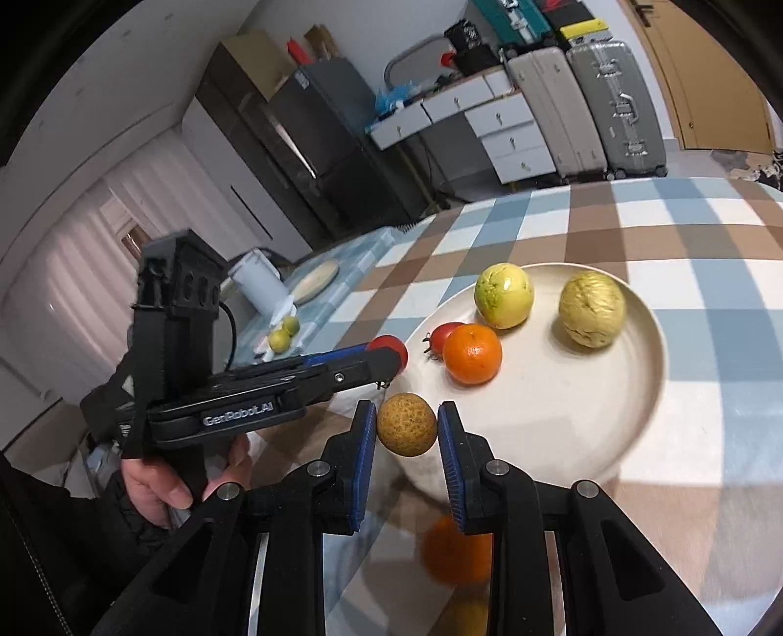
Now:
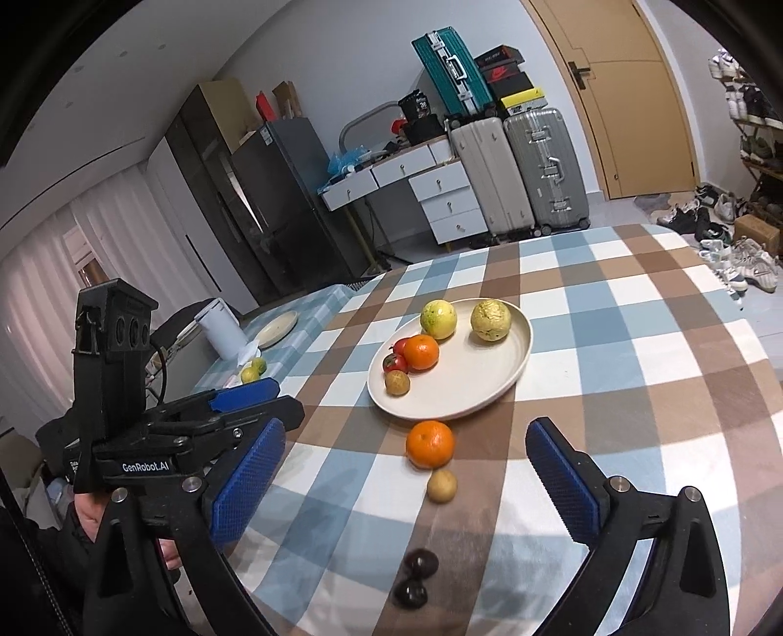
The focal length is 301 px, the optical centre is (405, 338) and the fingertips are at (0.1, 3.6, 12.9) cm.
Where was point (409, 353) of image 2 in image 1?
[455, 357]
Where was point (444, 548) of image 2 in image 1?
out of view
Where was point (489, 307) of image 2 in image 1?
[594, 290]
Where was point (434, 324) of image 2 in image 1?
[497, 306]
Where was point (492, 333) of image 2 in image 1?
[594, 337]
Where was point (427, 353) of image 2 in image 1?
[481, 361]
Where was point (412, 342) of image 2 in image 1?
[459, 338]
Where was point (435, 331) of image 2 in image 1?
[497, 317]
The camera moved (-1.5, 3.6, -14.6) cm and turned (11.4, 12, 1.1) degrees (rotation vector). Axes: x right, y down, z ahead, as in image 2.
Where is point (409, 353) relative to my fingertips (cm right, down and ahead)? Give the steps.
In image 1: (455, 357)
Lens distortion: small
Without the rotation = (455, 357) rotated by (-11.4, -12, -1.1) degrees = (393, 418)
Shift in y = 418 - 353 = 65 px
Pixels from centre = 418 - 338 = 80 px
Depth = (focal length × move down - pixels from centre × move ahead) / shift = (301 × 3.6 - 80 × (-14.6)) / 65 = (1083.6 - (-1168)) / 65 = 2251.6 / 65 = 34.6 cm
Right of the camera = (x - centre x) × depth / focal length = (409 - 405) × 34.6 / 301 = 0.5 cm
Down from the camera = (y - centre y) × depth / focal length = (353 - 338) × 34.6 / 301 = 1.7 cm
From the fingertips = (right, down, depth) - fingertips = (0.5, 1.7, 34.6) - (0.1, 3.6, 12.9) = (0.4, -1.9, 21.7) cm
Between the fingers? no
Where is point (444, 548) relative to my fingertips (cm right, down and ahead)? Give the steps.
In image 1: out of view, so can't triangulate
Estimated depth ≈ 18.0 cm
Right of the camera ≈ 2.9 cm
Down from the camera ≈ 15.4 cm
From the fingertips = (right, down, depth) - fingertips = (2.9, 15.4, 18.0) - (0.1, 3.6, 12.9) = (2.8, 11.8, 5.1) cm
Between the fingers? no
